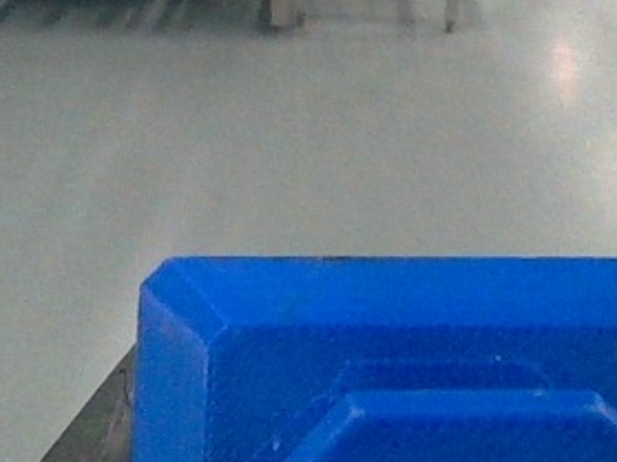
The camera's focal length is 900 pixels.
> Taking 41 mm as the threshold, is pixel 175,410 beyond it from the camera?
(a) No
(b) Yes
b
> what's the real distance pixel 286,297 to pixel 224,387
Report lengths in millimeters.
8 mm
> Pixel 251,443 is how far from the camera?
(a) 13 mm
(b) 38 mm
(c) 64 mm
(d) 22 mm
c
